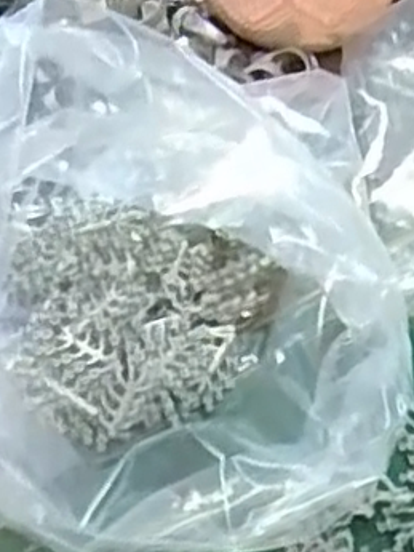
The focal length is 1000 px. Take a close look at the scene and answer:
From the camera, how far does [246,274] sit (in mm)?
461

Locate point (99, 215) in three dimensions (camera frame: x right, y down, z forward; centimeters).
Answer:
(-4.8, -2.8, 45.5)

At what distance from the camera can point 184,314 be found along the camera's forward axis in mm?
440

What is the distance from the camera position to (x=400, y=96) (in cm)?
48.2

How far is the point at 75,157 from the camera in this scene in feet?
1.603

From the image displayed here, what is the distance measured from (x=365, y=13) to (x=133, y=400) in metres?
0.263

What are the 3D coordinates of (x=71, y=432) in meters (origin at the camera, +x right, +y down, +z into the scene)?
(-0.054, 0.062, 0.411)

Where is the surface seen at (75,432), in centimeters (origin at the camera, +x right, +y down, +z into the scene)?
(-5.2, 6.2, 41.2)

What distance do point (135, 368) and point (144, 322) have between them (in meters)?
0.026

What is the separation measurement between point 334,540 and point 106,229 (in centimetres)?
16.4

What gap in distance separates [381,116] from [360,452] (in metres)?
0.180

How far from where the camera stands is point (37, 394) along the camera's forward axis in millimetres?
405

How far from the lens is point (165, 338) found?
0.426 m

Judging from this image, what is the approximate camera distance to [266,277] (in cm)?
46.5

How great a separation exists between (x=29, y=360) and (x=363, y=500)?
0.143 m

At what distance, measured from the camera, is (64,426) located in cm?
41.0

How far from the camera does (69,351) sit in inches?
16.28
